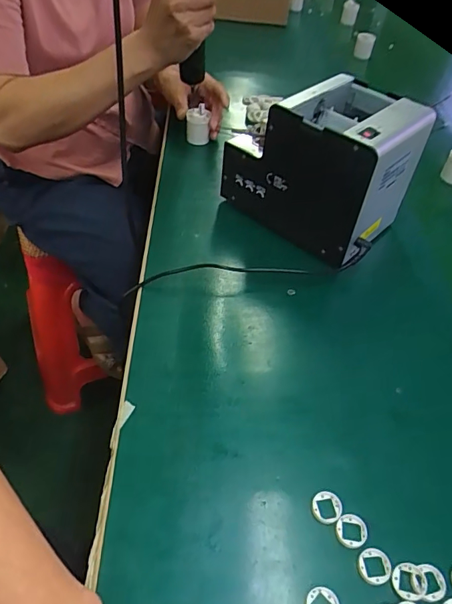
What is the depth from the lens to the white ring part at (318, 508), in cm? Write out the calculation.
Opposite edges: (326, 490), (326, 525)
True span across the line of sight ~ 2.5 cm
Span in the image = 525 - 490 = 35 px
Focal length ~ 470 px
Depth = focal length * true span / span in the image = 470 * 2.5 / 35 = 33.6 cm
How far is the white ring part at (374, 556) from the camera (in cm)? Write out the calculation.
Opposite edges: (374, 548), (374, 585)
True span across the line of sight ~ 2.6 cm
Span in the image = 585 - 548 = 37 px
Depth = focal length * true span / span in the image = 470 * 2.6 / 37 = 33.0 cm
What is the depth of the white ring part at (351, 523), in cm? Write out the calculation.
Opposite edges: (351, 513), (351, 549)
True span across the line of sight ~ 2.5 cm
Span in the image = 549 - 513 = 36 px
Depth = focal length * true span / span in the image = 470 * 2.5 / 36 = 32.6 cm
